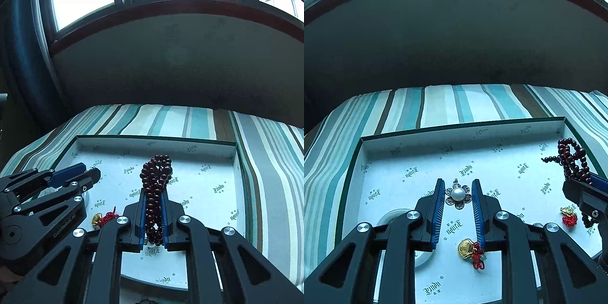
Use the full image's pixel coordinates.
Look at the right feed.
the pearl flower brooch at (x=458, y=194) camera range: 11.9 cm
the white printed tray at (x=379, y=145) depth estimate: 22.1 cm
camera depth of the surface at (x=579, y=42): 46.1 cm
farther from viewpoint the surface at (x=370, y=207) vs the surface at (x=345, y=27): the surface at (x=345, y=27)
distance from camera to the surface at (x=333, y=123): 32.4 cm
the surface at (x=375, y=178) distance to camera: 20.7 cm
depth to the surface at (x=521, y=156): 22.4 cm
the surface at (x=549, y=122) distance to camera: 23.1 cm
